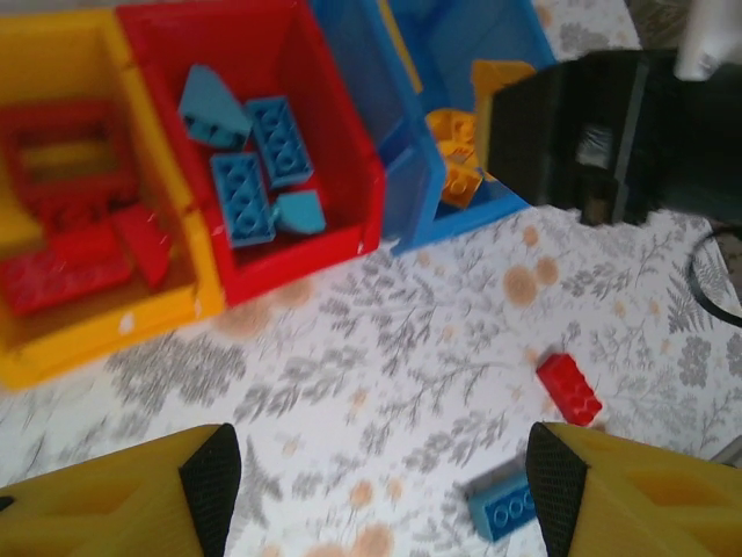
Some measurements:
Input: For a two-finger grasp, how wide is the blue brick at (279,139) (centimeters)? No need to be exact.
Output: 3 centimeters
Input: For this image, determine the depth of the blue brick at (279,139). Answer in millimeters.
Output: 336 millimeters
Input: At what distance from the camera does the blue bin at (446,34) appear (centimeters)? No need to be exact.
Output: 42 centimeters
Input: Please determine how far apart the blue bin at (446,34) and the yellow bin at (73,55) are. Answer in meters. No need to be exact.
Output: 0.30 meters
